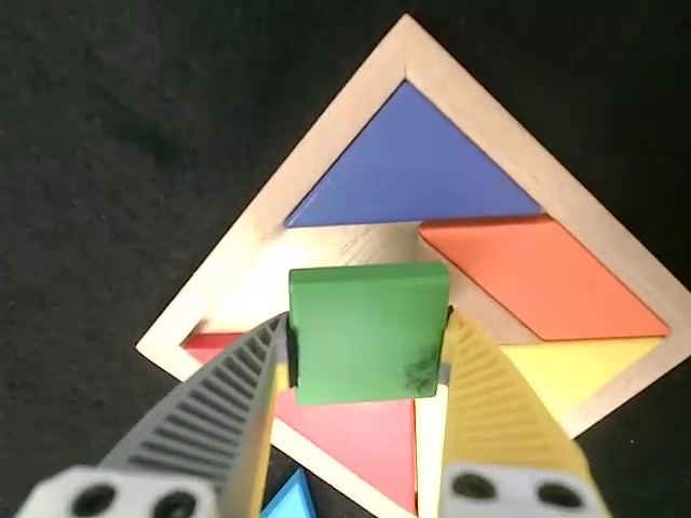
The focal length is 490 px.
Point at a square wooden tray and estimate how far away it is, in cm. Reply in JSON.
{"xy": [311, 162], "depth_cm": 12.4}
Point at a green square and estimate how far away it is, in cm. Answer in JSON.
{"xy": [368, 366], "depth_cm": 12.1}
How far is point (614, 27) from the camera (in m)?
0.112
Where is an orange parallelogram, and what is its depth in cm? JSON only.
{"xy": [540, 275], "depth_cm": 13.2}
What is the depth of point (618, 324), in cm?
13.6
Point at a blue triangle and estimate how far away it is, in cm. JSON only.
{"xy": [416, 162], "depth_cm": 12.2}
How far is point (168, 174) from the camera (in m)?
0.132
